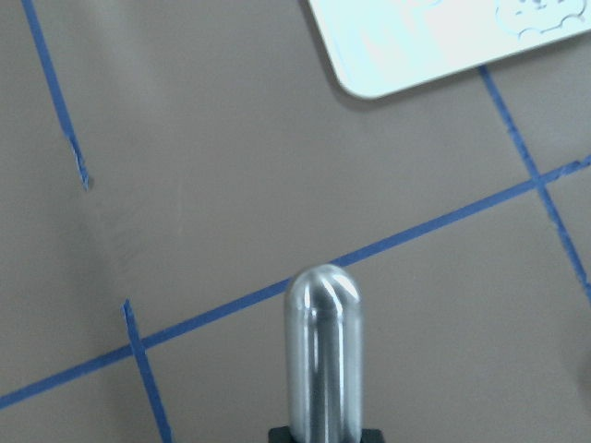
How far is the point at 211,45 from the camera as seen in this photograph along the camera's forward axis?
0.458m

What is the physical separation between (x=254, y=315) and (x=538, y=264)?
302mm

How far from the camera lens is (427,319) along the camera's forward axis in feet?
1.400

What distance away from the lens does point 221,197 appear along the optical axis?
41.9 cm

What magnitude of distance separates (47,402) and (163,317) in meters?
0.122

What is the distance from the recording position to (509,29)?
0.456 m

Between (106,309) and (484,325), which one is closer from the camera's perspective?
(106,309)

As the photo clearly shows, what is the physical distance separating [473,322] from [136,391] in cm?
32.8

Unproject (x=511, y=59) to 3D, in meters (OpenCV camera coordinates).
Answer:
(0.233, -0.179, 0.464)

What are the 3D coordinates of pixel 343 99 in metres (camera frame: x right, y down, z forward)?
(0.051, -0.134, 0.460)

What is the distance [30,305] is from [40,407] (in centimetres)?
9.1

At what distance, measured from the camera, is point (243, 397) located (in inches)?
15.21

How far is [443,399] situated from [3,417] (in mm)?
396

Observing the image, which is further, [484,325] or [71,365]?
[484,325]

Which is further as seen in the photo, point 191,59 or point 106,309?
point 191,59

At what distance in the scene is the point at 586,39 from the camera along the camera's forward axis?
480 mm

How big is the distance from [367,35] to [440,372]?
34.3cm

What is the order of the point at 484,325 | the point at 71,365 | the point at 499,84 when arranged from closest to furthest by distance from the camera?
the point at 71,365, the point at 484,325, the point at 499,84

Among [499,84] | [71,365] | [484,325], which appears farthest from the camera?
[499,84]

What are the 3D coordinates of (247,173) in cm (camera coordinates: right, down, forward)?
(-4.9, -5.1, 42.7)

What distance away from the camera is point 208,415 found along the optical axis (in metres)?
0.380

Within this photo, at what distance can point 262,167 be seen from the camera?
43.0cm

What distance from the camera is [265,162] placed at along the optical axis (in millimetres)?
432
